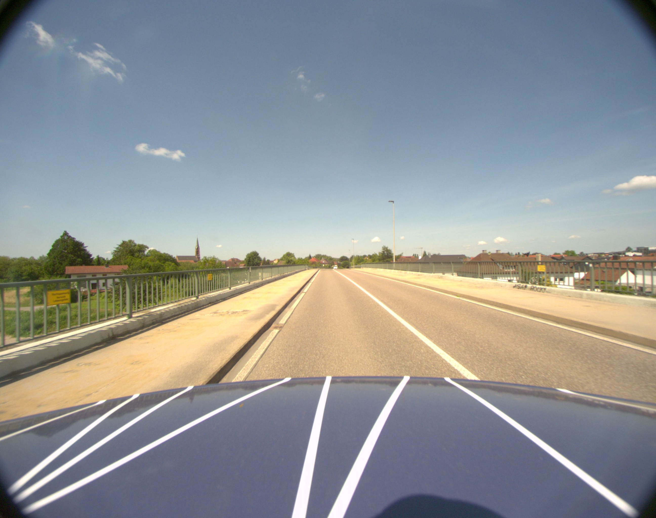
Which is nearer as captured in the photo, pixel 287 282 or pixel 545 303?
pixel 545 303

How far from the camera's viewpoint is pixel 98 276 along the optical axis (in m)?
77.2

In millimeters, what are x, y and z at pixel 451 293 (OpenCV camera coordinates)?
(5043, 1326, 9491)

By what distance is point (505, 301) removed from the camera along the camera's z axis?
752 cm

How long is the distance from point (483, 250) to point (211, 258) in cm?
7279

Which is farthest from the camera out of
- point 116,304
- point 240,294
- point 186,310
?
point 240,294

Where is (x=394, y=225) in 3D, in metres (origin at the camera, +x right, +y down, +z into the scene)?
(7.72, -4.27, 27.32)

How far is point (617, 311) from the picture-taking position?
5849mm

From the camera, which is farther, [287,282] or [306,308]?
[287,282]

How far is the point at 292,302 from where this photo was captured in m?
9.37

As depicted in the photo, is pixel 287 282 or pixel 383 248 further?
pixel 383 248

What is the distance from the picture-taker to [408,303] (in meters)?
8.52

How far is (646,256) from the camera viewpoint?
6337cm

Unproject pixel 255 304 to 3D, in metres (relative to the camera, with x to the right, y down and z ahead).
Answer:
(-2.65, 1.56, 8.27)

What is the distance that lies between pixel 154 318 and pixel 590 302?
11736 mm

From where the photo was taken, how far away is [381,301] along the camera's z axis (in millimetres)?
9104

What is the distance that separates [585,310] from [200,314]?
417 inches

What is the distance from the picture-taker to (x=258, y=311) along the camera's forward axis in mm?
7235

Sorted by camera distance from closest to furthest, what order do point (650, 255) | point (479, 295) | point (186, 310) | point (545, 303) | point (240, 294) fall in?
1. point (186, 310)
2. point (545, 303)
3. point (479, 295)
4. point (240, 294)
5. point (650, 255)

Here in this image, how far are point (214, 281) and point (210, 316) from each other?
2.18 meters

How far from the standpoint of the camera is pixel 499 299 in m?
7.94

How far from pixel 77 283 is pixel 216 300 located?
283 feet

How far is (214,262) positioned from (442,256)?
67.0m
